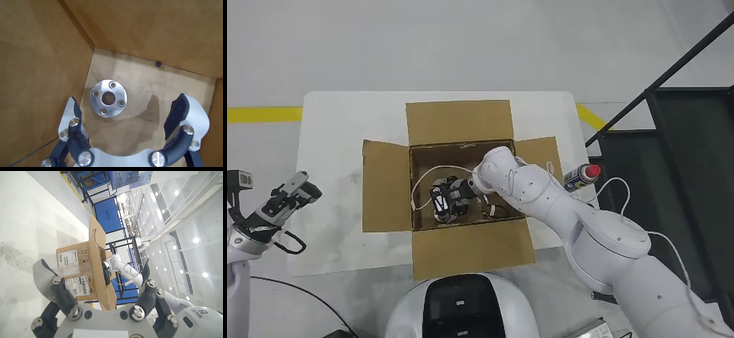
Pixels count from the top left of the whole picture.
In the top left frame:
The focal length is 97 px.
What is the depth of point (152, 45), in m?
0.115
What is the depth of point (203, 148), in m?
0.161
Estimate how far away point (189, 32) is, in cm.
7.9
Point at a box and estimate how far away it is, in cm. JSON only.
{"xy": [160, 29], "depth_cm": 8.7}
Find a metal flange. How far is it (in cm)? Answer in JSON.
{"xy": [116, 90], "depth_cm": 15.6}
